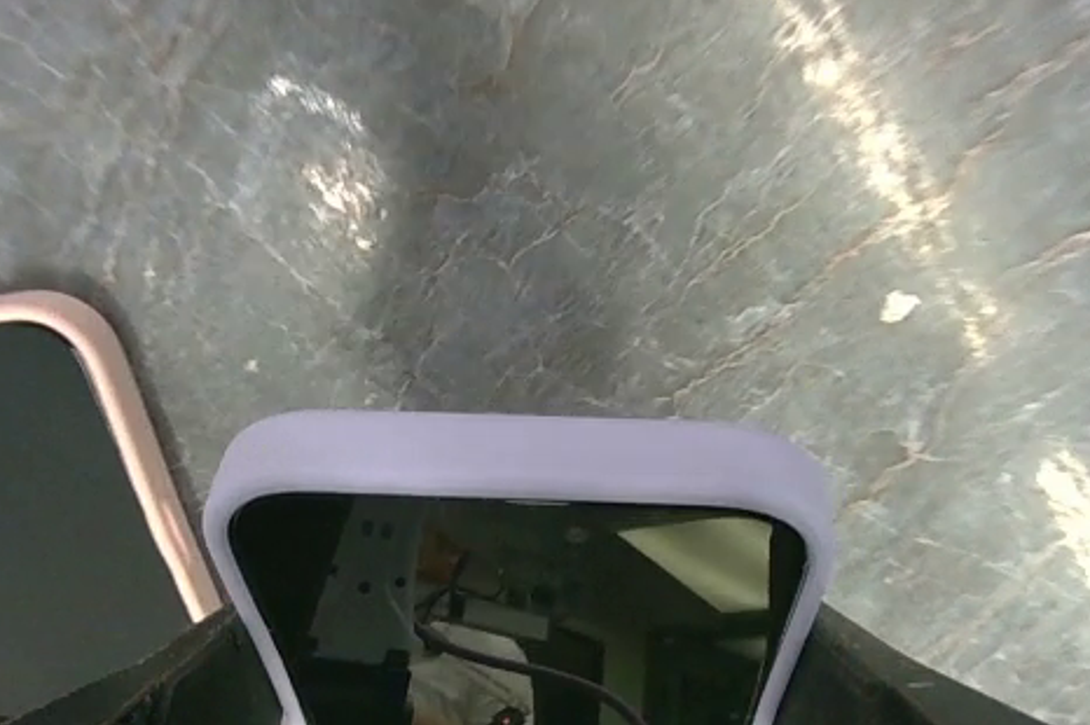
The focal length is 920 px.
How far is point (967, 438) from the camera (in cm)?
20.3
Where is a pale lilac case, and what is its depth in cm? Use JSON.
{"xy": [302, 452], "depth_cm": 10.3}
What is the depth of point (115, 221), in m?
0.181
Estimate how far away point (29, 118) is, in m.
0.172
